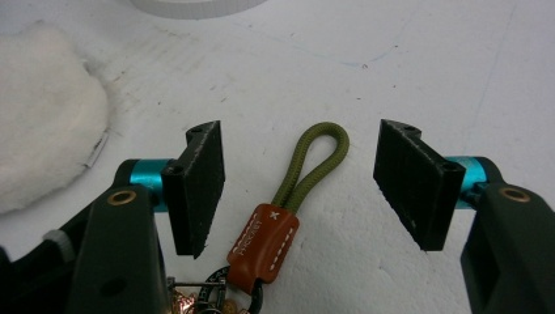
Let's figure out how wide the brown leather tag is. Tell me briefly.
Maybe 2.2 centimetres.
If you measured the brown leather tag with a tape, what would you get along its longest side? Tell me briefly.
close to 3.8 centimetres
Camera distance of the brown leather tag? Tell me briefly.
Roughly 12.2 centimetres.
